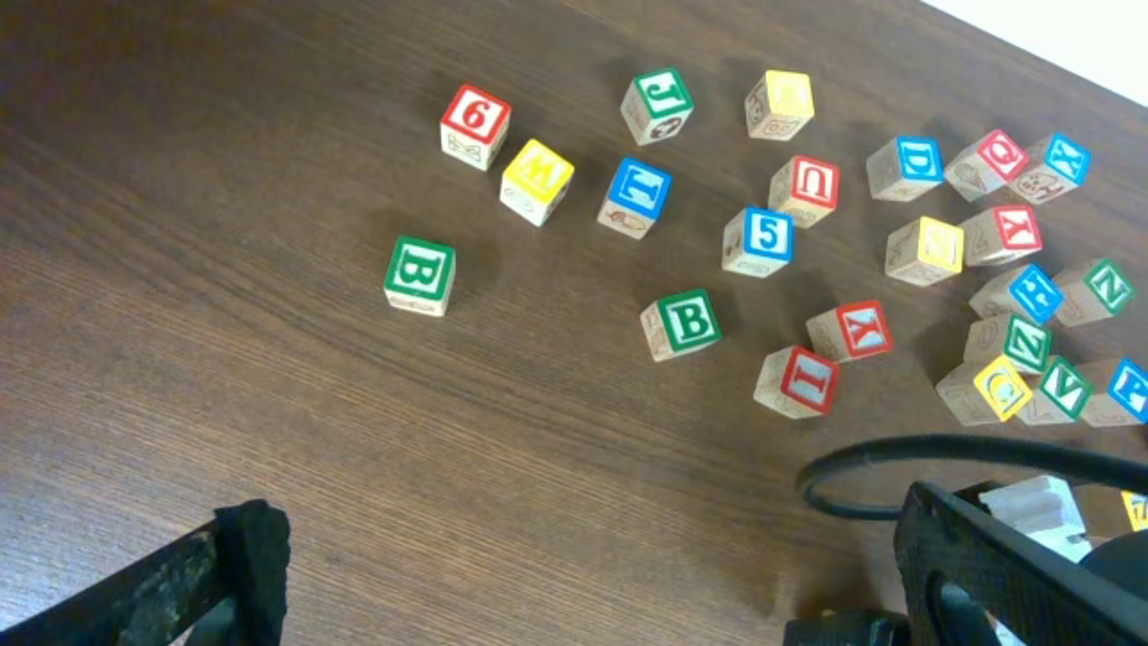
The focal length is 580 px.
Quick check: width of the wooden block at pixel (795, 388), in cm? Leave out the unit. 4
